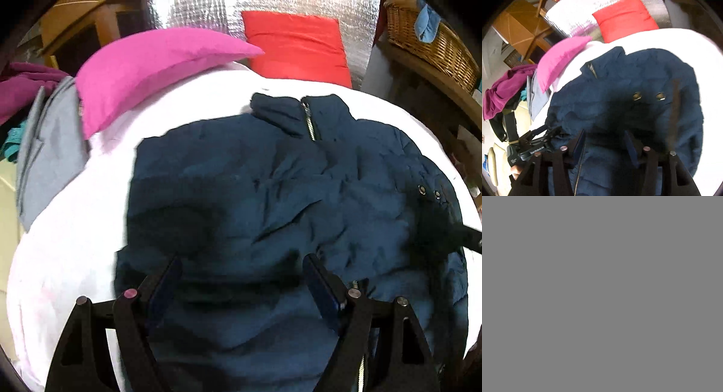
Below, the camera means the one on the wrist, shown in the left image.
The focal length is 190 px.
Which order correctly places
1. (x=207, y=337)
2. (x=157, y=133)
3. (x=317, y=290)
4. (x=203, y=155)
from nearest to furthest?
(x=317, y=290) → (x=207, y=337) → (x=203, y=155) → (x=157, y=133)

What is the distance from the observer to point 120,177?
25.2cm

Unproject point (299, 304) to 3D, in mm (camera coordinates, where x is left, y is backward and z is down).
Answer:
(-53, -143, 88)

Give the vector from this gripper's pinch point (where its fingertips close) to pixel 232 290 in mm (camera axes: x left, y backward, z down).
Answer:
(6, -16, 37)

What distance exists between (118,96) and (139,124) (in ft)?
0.366

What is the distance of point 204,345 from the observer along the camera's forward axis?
0.123 meters

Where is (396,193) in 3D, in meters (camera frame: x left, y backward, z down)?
(-0.168, -0.147, -0.014)

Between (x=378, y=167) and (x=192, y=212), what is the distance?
20.0cm

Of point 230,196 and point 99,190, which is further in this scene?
point 99,190

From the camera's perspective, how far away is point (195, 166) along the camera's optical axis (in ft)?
0.609

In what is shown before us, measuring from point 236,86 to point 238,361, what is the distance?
470 mm

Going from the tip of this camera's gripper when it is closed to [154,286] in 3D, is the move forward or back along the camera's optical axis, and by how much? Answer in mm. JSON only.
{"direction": "back", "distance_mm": 54}

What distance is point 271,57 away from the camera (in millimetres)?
458

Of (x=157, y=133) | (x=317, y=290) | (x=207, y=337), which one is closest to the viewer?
(x=317, y=290)

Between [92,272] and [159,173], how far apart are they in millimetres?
157

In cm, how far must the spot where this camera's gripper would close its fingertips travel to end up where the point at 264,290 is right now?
4.6

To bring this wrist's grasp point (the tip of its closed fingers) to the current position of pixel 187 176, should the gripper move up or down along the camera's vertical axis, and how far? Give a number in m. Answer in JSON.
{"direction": "up", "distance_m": 0.064}

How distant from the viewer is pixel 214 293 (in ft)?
0.477

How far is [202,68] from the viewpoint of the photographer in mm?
300

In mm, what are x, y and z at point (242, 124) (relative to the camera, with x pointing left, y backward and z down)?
(-3, -265, -125)

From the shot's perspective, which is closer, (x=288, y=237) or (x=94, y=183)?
(x=288, y=237)

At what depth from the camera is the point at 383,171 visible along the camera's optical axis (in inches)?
6.17

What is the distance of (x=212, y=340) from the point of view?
126 millimetres

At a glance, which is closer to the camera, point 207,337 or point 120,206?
point 207,337

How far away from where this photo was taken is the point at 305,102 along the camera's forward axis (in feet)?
0.775

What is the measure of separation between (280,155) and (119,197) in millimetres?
229

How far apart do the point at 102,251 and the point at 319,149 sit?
0.293 metres
